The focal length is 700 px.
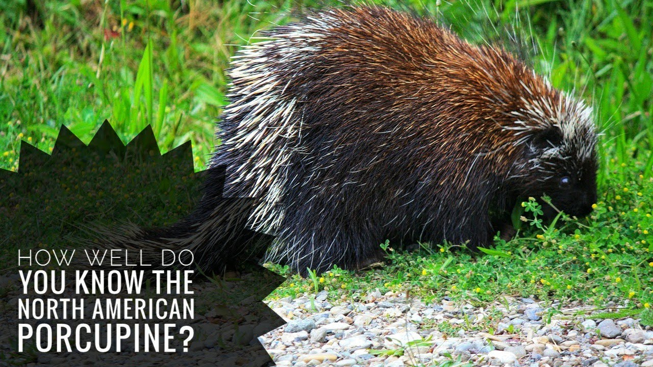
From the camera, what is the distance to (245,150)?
379cm

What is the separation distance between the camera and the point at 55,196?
441cm

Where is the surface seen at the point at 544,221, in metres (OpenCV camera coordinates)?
(1.27, 0.22, 4.08)

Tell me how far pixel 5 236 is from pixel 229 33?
3.58m

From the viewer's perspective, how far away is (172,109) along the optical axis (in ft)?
20.6

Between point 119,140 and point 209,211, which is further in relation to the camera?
point 119,140

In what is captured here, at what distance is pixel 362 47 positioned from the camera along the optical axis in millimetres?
3789

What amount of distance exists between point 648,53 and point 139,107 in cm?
449

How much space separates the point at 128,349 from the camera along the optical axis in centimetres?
306

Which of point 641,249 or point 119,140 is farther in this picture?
point 119,140

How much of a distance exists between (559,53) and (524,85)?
301 centimetres

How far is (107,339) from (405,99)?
1.90m

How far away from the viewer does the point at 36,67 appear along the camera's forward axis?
248 inches

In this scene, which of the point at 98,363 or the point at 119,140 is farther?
the point at 119,140

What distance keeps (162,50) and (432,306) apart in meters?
4.68

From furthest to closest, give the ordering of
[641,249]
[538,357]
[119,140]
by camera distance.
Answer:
[119,140] → [641,249] → [538,357]

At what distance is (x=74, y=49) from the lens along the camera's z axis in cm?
675

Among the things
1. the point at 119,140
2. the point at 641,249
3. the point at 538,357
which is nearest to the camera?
the point at 538,357

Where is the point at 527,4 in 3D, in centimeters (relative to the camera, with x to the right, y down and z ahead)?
(177, -158, 616)

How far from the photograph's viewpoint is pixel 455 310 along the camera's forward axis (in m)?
3.31

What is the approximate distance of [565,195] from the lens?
3895 mm

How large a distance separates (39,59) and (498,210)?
14.6ft

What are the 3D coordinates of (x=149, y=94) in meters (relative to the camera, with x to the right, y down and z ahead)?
(-1.37, -0.69, 5.43)
